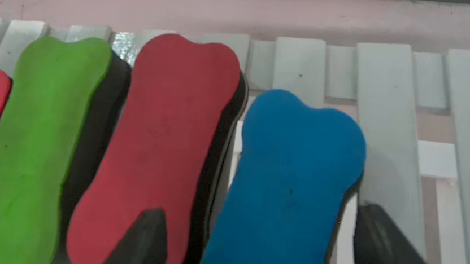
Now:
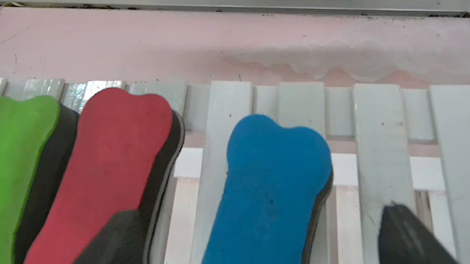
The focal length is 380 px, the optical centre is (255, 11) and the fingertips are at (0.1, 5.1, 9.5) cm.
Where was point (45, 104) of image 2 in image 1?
[95, 46]
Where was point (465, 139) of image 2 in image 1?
out of view
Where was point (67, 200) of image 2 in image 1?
[120, 154]
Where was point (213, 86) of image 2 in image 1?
[279, 43]
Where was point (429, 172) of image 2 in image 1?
out of view
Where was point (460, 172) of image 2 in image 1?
out of view
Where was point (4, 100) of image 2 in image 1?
[50, 40]
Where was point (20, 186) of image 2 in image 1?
[67, 133]
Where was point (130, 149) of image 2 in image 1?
[192, 102]
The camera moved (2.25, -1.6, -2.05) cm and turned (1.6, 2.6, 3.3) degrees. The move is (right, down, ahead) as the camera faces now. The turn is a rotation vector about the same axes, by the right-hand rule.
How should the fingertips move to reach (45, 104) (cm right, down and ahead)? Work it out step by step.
Same point in image 1: (95, 46)
Lens distortion: small, but non-square pixels can throw off triangulation
Estimated depth ≈ 15.6 cm
Right of the camera ≈ -8.6 cm
Down from the camera ≈ 3.6 cm
From the fingertips = (right, down, depth) - fingertips = (-8.6, 3.6, 15.6) - (0.1, 5.1, 9.5) = (-8.7, -1.5, 6.1) cm
Would the fingertips close on that exact spot? no
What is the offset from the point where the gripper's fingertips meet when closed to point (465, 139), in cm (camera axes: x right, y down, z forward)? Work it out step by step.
Same point in image 1: out of view, so can't triangulate
Estimated depth ≈ 14.5 cm
Right of the camera ≈ 8.0 cm
Down from the camera ≈ 4.6 cm
From the fingertips = (right, down, depth) - fingertips = (8.0, 4.6, 14.5) - (0.1, 5.1, 9.5) = (7.9, -0.5, 5.0) cm
Would the fingertips close on that exact spot? no
